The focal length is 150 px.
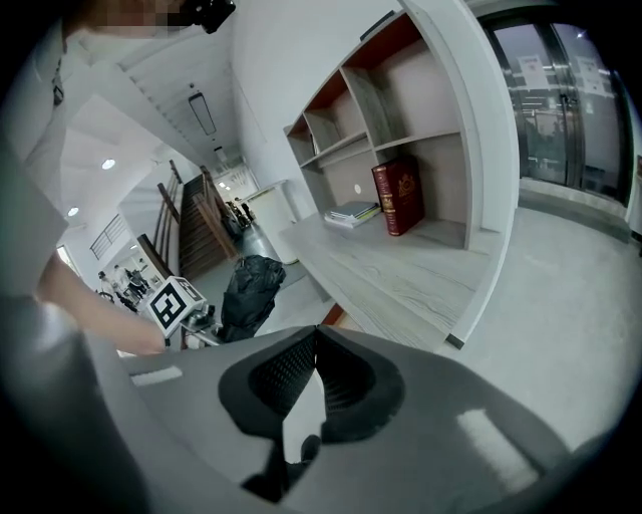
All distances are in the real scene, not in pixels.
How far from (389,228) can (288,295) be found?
3.562 feet

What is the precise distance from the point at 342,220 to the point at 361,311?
20.60 inches

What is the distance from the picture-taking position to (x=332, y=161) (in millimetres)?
809

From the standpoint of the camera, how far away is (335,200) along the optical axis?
1.06 metres

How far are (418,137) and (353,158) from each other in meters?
0.46

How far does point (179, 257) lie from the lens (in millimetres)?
2904

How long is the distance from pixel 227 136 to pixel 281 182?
318.0 centimetres

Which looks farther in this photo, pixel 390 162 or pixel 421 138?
pixel 390 162

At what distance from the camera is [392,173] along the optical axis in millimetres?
396

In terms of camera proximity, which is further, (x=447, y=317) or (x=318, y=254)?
(x=318, y=254)

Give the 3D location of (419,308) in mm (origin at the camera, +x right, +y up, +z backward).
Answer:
(202, -105, -259)

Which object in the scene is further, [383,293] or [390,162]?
[390,162]

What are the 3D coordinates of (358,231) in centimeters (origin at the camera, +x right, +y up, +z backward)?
(17.1, 10.6, -62.6)

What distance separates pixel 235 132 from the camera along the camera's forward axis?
109.08 inches

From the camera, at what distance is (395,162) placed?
399 mm

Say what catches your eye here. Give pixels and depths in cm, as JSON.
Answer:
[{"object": "umbrella", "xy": [248, 289], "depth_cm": 22.3}]

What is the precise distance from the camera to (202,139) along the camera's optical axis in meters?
2.34

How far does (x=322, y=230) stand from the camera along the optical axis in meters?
0.80
